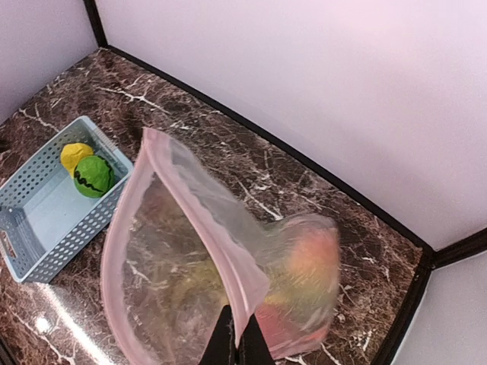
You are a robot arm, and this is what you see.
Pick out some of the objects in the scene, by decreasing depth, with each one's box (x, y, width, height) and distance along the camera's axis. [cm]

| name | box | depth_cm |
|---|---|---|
| yellow object | [60, 143, 34, 35] | 44.3 |
| gray plastic basket | [0, 116, 133, 167] | 43.4 |
| green ball | [74, 156, 41, 42] | 41.4 |

